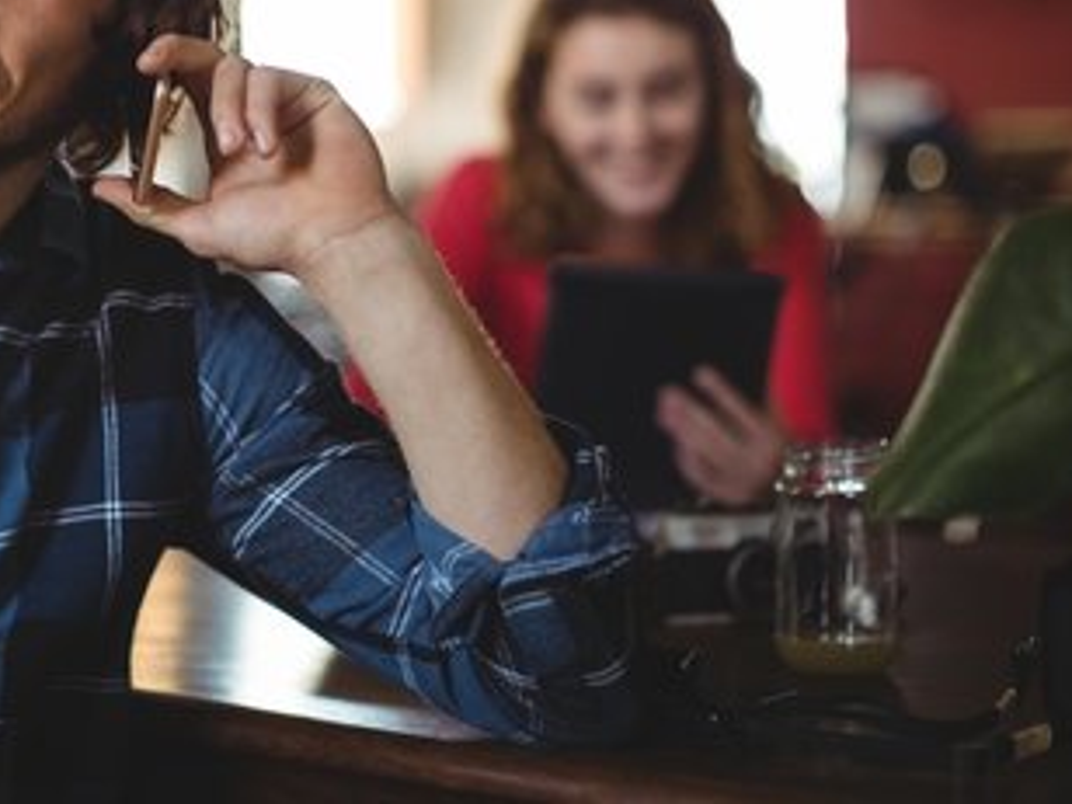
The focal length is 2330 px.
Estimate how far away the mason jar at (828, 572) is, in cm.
159.8
